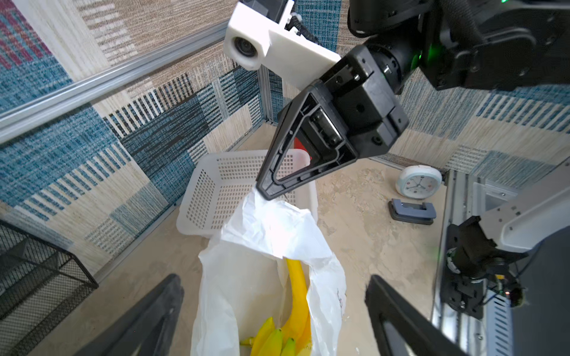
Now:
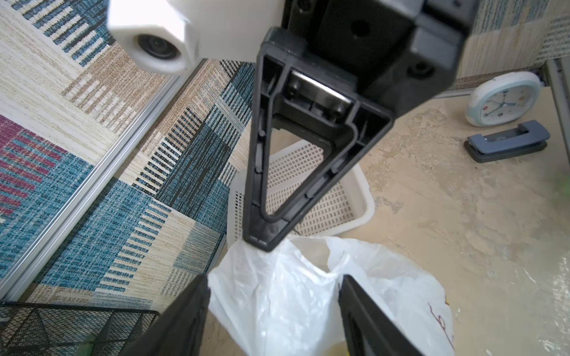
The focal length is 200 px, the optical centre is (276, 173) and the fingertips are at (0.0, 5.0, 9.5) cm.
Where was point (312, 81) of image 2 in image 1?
[327, 119]
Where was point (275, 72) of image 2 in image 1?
[310, 103]
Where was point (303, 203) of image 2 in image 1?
[296, 182]
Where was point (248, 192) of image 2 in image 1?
[268, 162]
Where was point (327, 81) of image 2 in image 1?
[334, 123]
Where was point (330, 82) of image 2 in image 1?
[336, 124]
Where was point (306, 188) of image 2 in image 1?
[300, 175]
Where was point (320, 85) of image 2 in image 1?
[330, 123]
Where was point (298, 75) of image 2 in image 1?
[322, 112]
